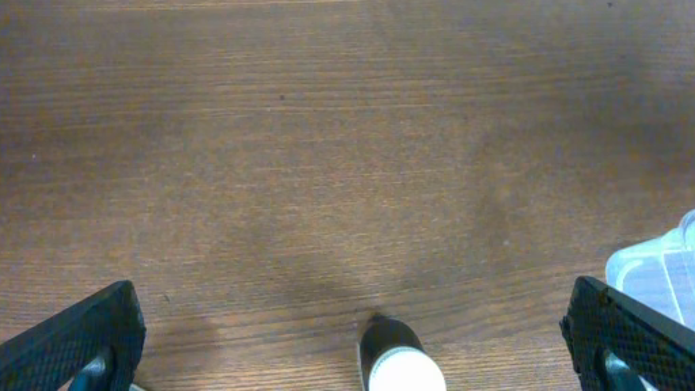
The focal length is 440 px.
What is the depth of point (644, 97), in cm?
35.4
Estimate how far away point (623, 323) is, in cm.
7.6
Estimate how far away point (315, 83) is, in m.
0.352
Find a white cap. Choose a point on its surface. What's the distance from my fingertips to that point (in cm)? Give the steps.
Where the fingertips would meet: pixel (353, 304), depth ≈ 9.5 cm
White cap: pixel (406, 371), depth ≈ 17.7 cm
Forward = object depth − fingertip depth = 17.7 − 9.5 = 8.2 cm
Right of the fingertips ≈ 2.0 cm
Down from the fingertips ≈ 5.6 cm
Total distance = √(forward² + right² + down²) = √(8.2² + 2.0² + 5.6²) = 10.1 cm
